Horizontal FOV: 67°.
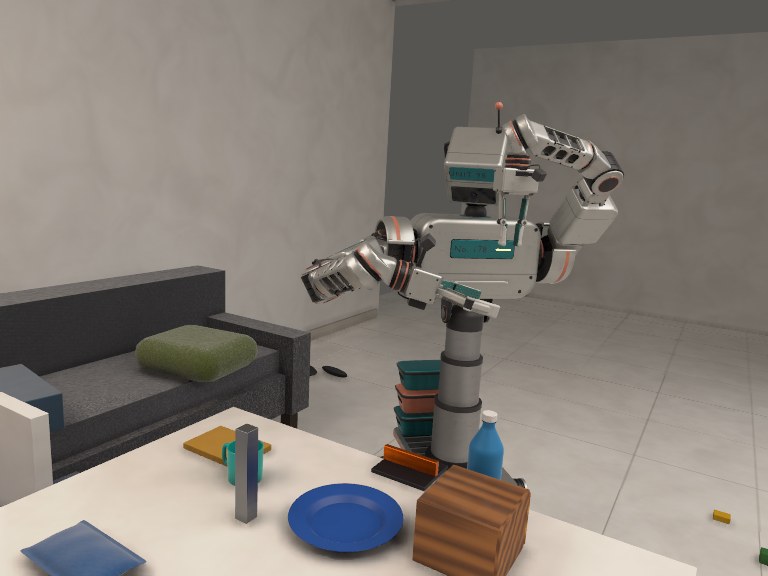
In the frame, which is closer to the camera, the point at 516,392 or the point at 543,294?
the point at 516,392

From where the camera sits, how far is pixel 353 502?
4.563 feet

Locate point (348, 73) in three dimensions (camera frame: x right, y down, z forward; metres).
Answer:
(-0.312, -1.887, 5.102)

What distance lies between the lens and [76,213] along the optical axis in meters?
3.183

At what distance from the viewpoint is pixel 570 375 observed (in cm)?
463.2

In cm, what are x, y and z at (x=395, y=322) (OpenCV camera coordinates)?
(11.8, 35.3, 593.4)

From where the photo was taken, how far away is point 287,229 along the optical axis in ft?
15.474

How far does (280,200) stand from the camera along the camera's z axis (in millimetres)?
4591

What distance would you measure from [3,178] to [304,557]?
102.52 inches

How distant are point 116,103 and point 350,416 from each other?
7.523ft

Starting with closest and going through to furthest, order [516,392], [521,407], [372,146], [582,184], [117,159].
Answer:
[582,184] → [117,159] → [521,407] → [516,392] → [372,146]

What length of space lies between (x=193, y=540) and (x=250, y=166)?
3.393 metres

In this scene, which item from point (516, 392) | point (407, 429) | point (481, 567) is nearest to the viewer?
point (481, 567)

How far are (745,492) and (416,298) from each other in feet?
9.153

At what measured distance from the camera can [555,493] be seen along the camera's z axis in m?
2.886

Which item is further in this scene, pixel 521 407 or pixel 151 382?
pixel 521 407

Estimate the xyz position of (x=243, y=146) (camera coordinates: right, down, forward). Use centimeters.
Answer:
(-100.9, -101.6, 416.6)

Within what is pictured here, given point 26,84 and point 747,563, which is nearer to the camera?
point 747,563

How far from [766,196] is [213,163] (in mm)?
5581

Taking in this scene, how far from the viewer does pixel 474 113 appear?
24.820ft

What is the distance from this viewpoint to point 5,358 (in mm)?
2479

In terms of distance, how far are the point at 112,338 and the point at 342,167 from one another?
9.393 feet

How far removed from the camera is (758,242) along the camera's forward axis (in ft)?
20.220
